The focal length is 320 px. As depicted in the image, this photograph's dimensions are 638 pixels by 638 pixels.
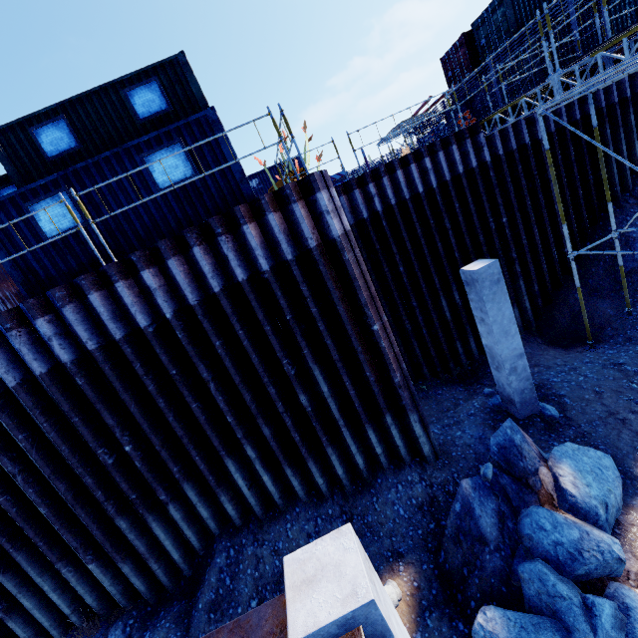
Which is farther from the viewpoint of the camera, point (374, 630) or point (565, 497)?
point (565, 497)

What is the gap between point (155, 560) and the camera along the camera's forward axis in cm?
694

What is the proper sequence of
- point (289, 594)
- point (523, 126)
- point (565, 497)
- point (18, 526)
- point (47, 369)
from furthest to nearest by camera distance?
point (523, 126)
point (18, 526)
point (47, 369)
point (565, 497)
point (289, 594)

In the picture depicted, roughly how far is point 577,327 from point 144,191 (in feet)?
46.4

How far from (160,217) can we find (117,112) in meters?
4.39

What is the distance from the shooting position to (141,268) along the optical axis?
5.72m

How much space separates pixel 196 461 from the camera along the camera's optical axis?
6617mm

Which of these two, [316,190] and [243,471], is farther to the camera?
[243,471]

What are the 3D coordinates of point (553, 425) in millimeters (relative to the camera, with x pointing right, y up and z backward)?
(5833, -2638, -7926)

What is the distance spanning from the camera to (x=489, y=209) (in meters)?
10.9

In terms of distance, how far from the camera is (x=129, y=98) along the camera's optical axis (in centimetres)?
933

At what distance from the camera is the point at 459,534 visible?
222 inches

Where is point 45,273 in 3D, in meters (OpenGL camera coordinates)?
(-6.61, 1.10, -7.71)

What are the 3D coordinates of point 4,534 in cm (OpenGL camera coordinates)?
(-621, -426, -630)

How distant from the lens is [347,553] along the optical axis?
7.86 feet

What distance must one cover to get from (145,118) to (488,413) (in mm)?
13122

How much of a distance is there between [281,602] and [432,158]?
37.6 feet

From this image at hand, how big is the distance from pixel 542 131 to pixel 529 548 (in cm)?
943

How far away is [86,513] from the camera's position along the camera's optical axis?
21.2 feet

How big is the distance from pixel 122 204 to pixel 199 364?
181 inches

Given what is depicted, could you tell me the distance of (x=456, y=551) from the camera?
5.65 m

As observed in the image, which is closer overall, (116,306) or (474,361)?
(116,306)

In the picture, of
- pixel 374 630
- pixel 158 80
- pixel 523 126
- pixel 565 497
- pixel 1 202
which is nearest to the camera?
pixel 374 630
